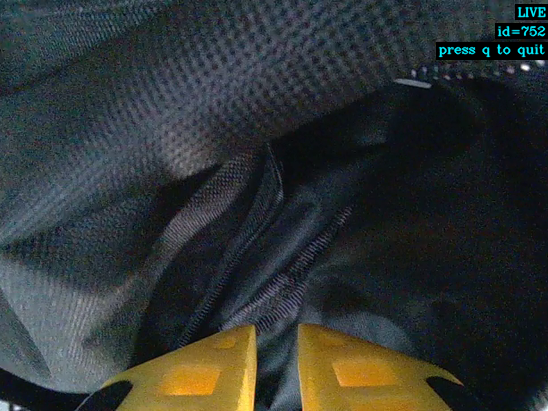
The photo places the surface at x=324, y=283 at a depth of four inches.
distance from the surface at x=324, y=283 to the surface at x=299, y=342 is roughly one inch
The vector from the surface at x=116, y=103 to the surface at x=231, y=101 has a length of one inch.
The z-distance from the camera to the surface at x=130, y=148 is three inches.
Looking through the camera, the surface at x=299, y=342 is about three inches away.
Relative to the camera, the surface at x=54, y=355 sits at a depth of four inches.
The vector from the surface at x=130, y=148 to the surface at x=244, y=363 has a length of two inches.
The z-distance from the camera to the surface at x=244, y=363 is three inches.
